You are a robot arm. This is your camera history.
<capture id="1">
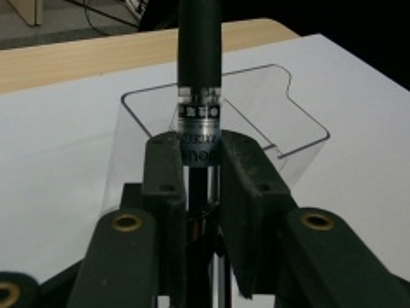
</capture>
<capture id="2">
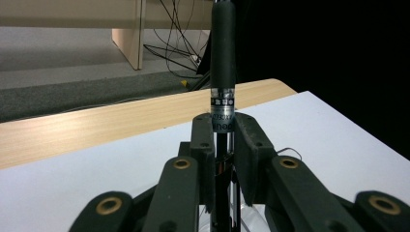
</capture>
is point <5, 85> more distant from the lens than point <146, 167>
yep
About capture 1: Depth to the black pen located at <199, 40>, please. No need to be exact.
The depth is 3 inches.
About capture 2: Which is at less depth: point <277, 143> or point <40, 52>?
Point <277, 143> is in front.
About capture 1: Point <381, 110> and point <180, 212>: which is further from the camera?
point <381, 110>
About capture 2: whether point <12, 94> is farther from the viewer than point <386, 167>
yep
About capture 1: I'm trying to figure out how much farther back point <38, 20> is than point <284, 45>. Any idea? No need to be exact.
Roughly 43 inches.
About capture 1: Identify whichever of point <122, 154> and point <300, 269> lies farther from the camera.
Point <122, 154>, it's more distant.
